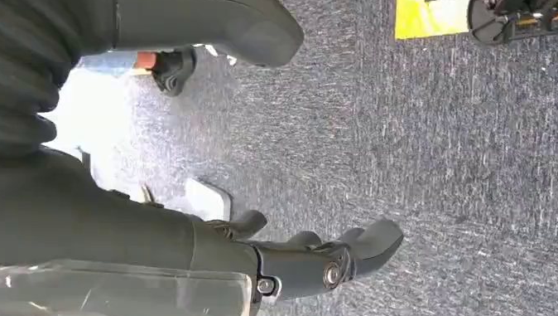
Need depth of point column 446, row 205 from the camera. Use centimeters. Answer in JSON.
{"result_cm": 61.0}
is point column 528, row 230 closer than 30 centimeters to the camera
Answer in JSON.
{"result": false}
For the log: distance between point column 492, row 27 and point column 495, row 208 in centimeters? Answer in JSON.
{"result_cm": 28.2}
